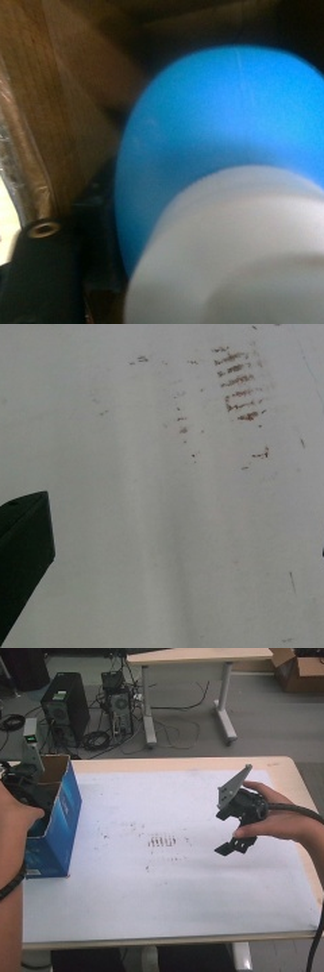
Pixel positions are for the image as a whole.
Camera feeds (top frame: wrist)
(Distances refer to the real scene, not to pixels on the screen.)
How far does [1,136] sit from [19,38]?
2.3cm

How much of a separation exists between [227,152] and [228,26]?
0.154 metres

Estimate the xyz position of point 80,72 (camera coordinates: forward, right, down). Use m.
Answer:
(0.097, -0.026, -0.029)

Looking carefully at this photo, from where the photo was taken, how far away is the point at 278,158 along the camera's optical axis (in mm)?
76

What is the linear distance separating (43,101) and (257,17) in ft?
0.557

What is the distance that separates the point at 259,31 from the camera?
195 mm

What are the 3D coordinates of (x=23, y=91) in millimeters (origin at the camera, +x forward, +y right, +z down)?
(71, -31, -16)

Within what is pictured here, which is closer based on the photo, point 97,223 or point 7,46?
point 7,46

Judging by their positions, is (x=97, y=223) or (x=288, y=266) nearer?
(x=288, y=266)

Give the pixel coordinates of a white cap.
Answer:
(258,232)

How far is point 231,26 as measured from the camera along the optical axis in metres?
0.198

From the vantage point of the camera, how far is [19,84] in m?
0.068

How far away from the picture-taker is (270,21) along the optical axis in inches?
7.52

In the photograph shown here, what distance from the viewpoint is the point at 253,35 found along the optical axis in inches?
7.75

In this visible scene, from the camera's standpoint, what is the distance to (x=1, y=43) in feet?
0.212

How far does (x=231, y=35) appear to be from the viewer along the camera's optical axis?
7.85 inches
